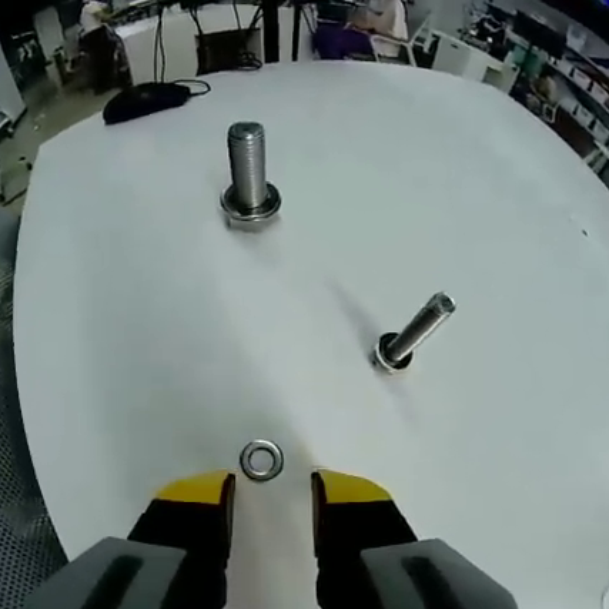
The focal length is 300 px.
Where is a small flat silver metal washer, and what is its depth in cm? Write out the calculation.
Pixel: (261, 462)
Endpoints: (240, 460), (283, 460)
Span in pixels = 283 − 240 = 43 px
Physical span ≈ 1.9 cm
Depth = focal length × physical span ÷ span in pixels = 300 × 1.9 ÷ 43 = 13.3 cm
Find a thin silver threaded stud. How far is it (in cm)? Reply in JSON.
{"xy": [412, 334], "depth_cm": 11.2}
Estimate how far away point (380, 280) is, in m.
0.16
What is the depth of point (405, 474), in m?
0.12
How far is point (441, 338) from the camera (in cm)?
14.8
